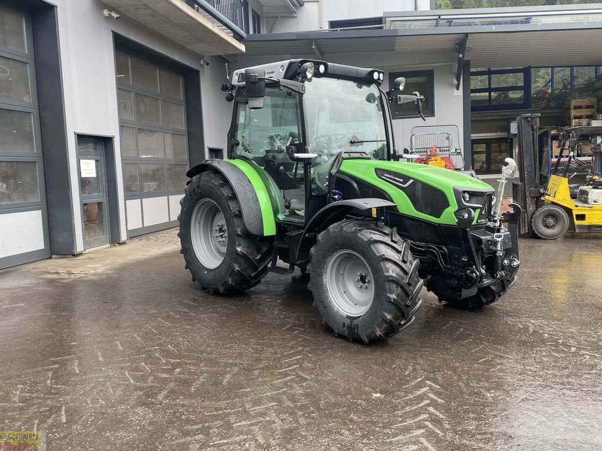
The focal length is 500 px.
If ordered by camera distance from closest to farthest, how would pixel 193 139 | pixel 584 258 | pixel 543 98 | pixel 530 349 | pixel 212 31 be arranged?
pixel 530 349 < pixel 584 258 < pixel 212 31 < pixel 193 139 < pixel 543 98

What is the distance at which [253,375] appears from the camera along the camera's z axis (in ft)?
11.8

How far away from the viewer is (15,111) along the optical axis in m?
7.84

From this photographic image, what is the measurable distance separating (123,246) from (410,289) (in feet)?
23.6

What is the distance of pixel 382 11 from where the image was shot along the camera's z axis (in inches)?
647

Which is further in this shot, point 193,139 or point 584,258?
point 193,139

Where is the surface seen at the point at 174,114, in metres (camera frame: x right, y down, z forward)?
(-3.18, -2.78, 12.56)

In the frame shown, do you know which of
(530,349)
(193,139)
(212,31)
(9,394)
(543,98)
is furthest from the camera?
(543,98)

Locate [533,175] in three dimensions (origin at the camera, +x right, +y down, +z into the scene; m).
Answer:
(4.67, -1.01, 9.88)

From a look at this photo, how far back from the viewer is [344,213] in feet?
14.8

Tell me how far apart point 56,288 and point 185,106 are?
7765mm

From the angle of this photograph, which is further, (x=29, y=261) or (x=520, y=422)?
(x=29, y=261)

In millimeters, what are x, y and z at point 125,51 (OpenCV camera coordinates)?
(-3680, -3643, 10518)

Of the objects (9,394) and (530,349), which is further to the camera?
(530,349)

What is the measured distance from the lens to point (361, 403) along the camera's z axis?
3144mm

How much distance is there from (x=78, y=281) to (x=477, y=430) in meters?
5.66

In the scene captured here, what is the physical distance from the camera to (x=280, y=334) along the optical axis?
444 cm

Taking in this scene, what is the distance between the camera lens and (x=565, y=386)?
11.0ft

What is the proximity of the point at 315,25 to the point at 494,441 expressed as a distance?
53.1 ft

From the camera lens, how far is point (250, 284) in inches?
218

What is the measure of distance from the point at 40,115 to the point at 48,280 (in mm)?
3053

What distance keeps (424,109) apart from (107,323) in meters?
12.3

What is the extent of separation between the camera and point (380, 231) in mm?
4042
